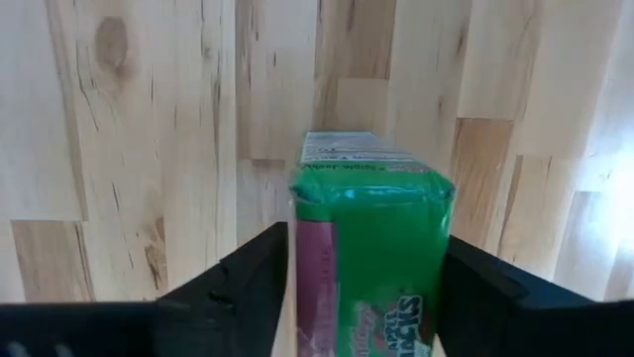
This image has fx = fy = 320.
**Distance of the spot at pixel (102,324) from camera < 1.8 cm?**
No

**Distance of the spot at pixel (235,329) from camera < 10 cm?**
Yes

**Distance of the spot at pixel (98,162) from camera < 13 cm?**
No

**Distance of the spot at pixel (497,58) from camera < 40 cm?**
Yes

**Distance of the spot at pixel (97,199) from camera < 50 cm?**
Yes

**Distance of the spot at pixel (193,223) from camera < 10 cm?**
No

